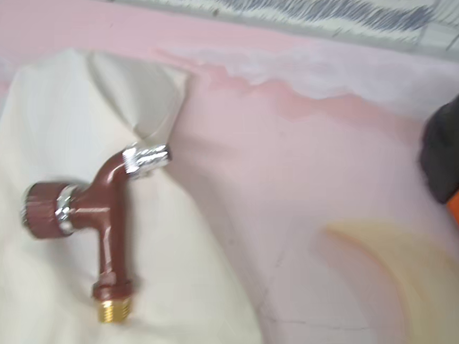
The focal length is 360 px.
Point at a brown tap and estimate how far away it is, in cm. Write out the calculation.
Location: (64, 208)
Opposite edges: (24, 204), (126, 231)
Span in the image = sqrt((126 - 24)^2 + (231 - 204)^2) = 106 px
True span ≈ 7.3 cm
Distance = focal length * true span / span in the image = 360 * 7.3 / 106 = 24.8 cm
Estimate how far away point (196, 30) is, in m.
0.417
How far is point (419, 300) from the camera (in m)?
0.244
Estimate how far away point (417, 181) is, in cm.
29.0
